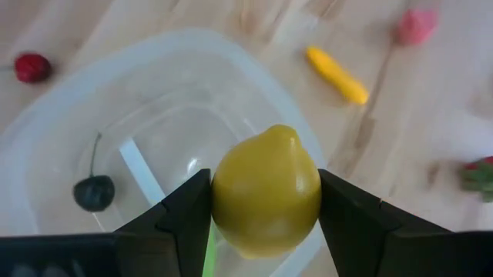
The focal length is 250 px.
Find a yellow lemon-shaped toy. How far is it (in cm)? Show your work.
Pixel: (266, 188)
Edges: (239, 143), (293, 250)
Size in the image = sqrt((293 - 239)**2 + (250 - 143)**2) = 120 px
Real size ~ 4.6 cm
Distance from the camera = focal length * real size / size in the image = 250 * 4.6 / 120 = 9.6 cm
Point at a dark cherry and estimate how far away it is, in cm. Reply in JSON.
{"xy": [95, 193], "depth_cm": 16.9}
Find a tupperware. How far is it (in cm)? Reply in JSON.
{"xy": [147, 108], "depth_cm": 19.4}
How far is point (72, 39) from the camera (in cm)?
20.3
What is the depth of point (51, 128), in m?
0.161
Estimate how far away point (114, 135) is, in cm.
19.1
